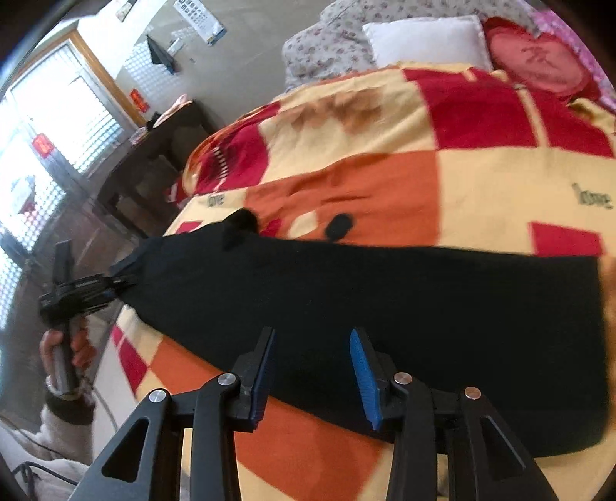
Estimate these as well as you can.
- Can you tell how far the dark table at column 162, row 150 is from the camera? Report lengths in metres. Leave out the unit.
= 1.776
- Distance of the pants at column 385, row 293 from the lens? Report lengths in metres. Leave out the unit.
= 0.142
- Is the surface at column 300, row 358 less than 0.2 metres from the camera?
= yes
- Please determine whether the surface at column 182, row 263 is closer to the camera than the surface at column 463, row 349.
= no
- Next: depth of the surface at column 174, row 95 minus depth of the blanket at column 385, row 185. Report lengths in metres. Leave out the unit.
= 1.056
- How far does the blanket at column 385, row 185 sit from the pants at column 385, row 293? Report lengths in metres. Leave out the unit.
= 0.123
- From the camera, how far is the surface at column 406, row 247? Report lengths in metres. Leave out the unit.
= 0.154
